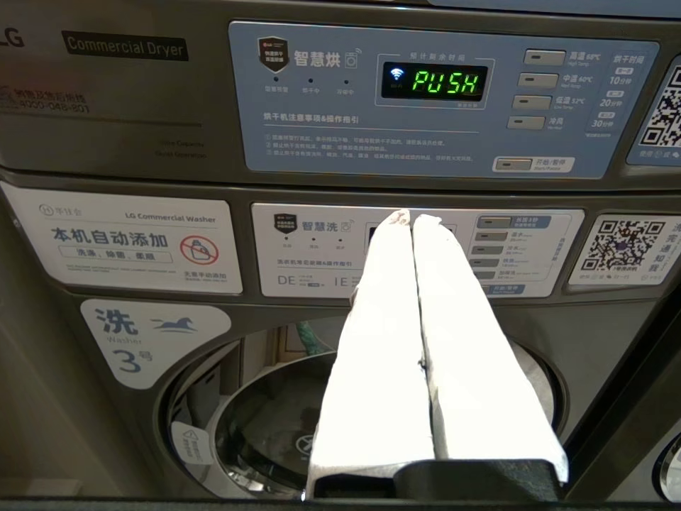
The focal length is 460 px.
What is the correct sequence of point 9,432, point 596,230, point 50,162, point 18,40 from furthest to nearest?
1. point 9,432
2. point 596,230
3. point 50,162
4. point 18,40

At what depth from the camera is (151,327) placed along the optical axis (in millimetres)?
492

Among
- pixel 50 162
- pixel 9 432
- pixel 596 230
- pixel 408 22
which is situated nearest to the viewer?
pixel 408 22

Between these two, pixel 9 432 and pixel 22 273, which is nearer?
pixel 22 273

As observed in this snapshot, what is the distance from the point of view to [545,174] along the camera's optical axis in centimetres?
36.0

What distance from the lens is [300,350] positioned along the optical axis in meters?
0.52

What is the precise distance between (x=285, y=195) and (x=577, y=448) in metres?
0.73

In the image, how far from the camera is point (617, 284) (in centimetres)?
45.5

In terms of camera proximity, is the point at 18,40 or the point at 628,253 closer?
the point at 18,40

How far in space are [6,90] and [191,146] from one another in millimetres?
127

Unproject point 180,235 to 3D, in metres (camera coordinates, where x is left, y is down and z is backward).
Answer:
(0.135, -0.017, -0.408)

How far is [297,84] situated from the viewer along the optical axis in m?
0.32

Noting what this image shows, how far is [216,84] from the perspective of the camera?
12.59 inches

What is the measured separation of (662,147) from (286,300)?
13.54 inches

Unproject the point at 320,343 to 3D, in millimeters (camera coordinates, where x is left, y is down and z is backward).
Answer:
(21, 95, -510)

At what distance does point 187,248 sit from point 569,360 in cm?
43.8

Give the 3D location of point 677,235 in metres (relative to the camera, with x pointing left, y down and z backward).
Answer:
(-0.313, -0.018, -0.416)

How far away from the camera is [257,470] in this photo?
2.294ft

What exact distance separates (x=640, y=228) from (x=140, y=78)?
0.42 m

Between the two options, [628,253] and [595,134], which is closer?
[595,134]

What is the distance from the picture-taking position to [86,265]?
444mm

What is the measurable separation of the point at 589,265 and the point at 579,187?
4.04 inches

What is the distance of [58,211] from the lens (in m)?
0.41
